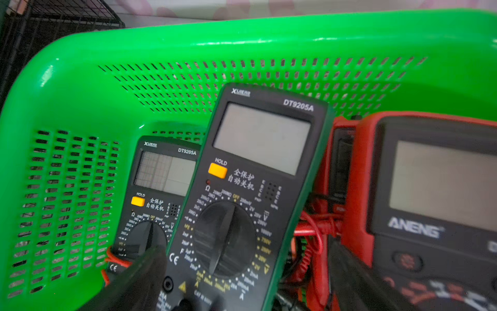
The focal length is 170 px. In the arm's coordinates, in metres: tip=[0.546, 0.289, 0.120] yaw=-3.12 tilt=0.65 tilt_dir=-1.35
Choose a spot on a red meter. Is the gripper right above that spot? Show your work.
Red meter: at (430, 188)
Where the gripper would land: (250, 247)
Error right in the image ~ 0.094 m
Error up in the image ~ 0.034 m
Image right, in the arm's axes = (cos(yaw), sin(yaw)) = (cos(-3.12), sin(-3.12)) = (-1.000, -0.022)
Image up, in the arm's axes = (-sin(yaw), cos(yaw)) = (0.022, -1.000)
Move = error right * image right + error up * image up = 0.094 * (-1.000, -0.022) + 0.034 * (0.022, -1.000) = (-0.093, -0.036) m
New position = tip + move = (0.546, 0.289) + (-0.093, -0.036) = (0.453, 0.253) m
Distance to move = sqrt((-0.093)**2 + (-0.036)**2) = 0.100 m
Lined up (within 0.02 m)? 0.100 >= 0.02, so no
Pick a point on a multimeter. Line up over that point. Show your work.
Multimeter: at (250, 188)
Where the gripper would land: (250, 247)
Error right in the image ~ 0.000 m
Error up in the image ~ 0.034 m
Image right, in the arm's axes = (cos(yaw), sin(yaw)) = (cos(-3.12), sin(-3.12)) = (-1.000, -0.022)
Image up, in the arm's axes = (-sin(yaw), cos(yaw)) = (0.022, -1.000)
Move = error right * image right + error up * image up = 0.000 * (-1.000, -0.022) + 0.034 * (0.022, -1.000) = (0.001, -0.034) m
New position = tip + move = (0.546, 0.289) + (0.001, -0.034) = (0.547, 0.255) m
Distance to move = sqrt(0.001**2 + (-0.034)**2) = 0.034 m
Already lined up (within 0.02 m)? 0.034 >= 0.02, so no
